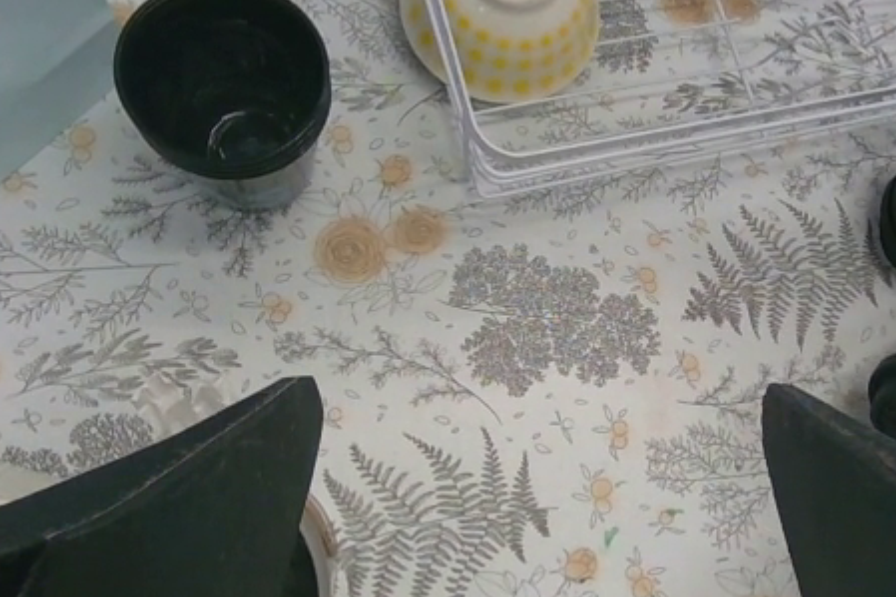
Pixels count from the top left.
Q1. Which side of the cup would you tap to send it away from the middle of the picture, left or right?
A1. Right.

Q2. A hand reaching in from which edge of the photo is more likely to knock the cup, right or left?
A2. Left.

